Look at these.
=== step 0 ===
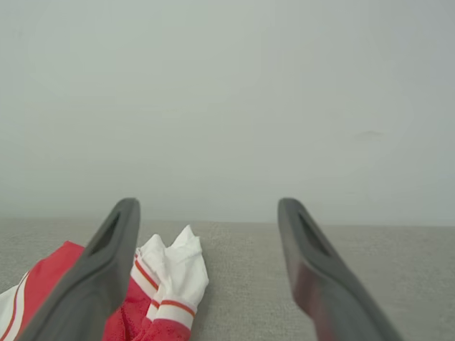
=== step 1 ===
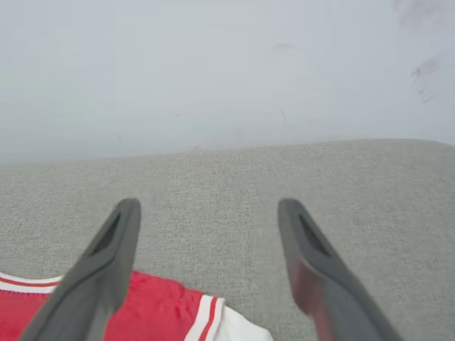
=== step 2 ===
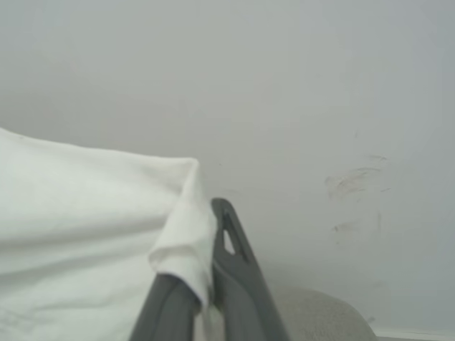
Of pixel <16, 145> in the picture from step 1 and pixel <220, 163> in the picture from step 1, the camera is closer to pixel <220, 163> in the picture from step 1.
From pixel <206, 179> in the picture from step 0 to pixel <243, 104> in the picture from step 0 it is 13.8 centimeters.
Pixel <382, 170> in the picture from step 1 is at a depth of 35.7 centimeters.
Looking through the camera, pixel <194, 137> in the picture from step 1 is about 56.9 centimeters away.
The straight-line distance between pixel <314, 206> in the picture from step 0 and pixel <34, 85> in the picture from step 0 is 50.6 centimeters.
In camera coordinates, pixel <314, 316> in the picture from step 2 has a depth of 45.1 centimeters.
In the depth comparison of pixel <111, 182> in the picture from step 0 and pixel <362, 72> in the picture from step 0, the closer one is pixel <362, 72> in the picture from step 0.
